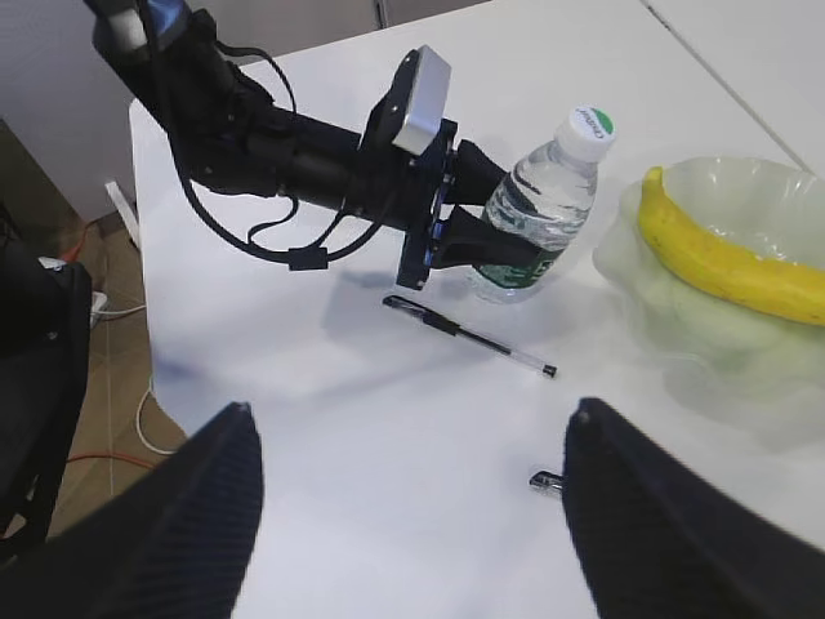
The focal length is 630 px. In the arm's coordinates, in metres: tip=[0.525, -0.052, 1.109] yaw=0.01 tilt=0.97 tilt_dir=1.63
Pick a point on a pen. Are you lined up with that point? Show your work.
Pen: at (410, 308)
Where the gripper would land, going straight down: (439, 593)
Gap right in the image: about -0.017 m
Gap up in the image: about 0.215 m
Image right, in the arm's axes = (cos(yaw), sin(yaw)) = (cos(0.01), sin(0.01)) = (1.000, 0.010)
Image up, in the arm's axes = (-sin(yaw), cos(yaw)) = (-0.010, 1.000)
Move = gap right * image right + gap up * image up = -0.017 * (1.000, 0.010) + 0.215 * (-0.010, 1.000) = (-0.019, 0.215) m
Goal = tip + move = (0.525, -0.052) + (-0.019, 0.215) = (0.506, 0.163) m
Length of the move = sqrt((-0.019)^2 + 0.215^2) = 0.216 m
Lined up (within 0.02 m)? 0.216 >= 0.02, so no
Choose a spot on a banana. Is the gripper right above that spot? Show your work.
Banana: at (771, 286)
Where the gripper would land, going straight down: (439, 593)
Gap right in the image: about 0.256 m
Gap up in the image: about 0.198 m
Image right, in the arm's axes = (cos(yaw), sin(yaw)) = (cos(0.01), sin(0.01)) = (1.000, 0.010)
Image up, in the arm's axes = (-sin(yaw), cos(yaw)) = (-0.010, 1.000)
Move = gap right * image right + gap up * image up = 0.256 * (1.000, 0.010) + 0.198 * (-0.010, 1.000) = (0.254, 0.201) m
Goal = tip + move = (0.525, -0.052) + (0.254, 0.201) = (0.779, 0.149) m
Length of the move = sqrt(0.254^2 + 0.201^2) = 0.324 m
Lined up (within 0.02 m)? 0.324 >= 0.02, so no
